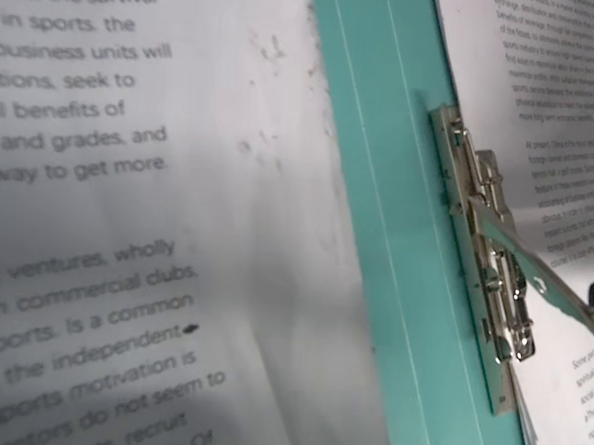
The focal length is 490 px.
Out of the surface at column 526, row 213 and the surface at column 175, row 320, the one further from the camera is the surface at column 526, row 213.
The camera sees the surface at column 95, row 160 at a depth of 11 cm.
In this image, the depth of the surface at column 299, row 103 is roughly 13 cm.
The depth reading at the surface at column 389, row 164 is 14 cm.
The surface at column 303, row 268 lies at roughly 13 cm from the camera.
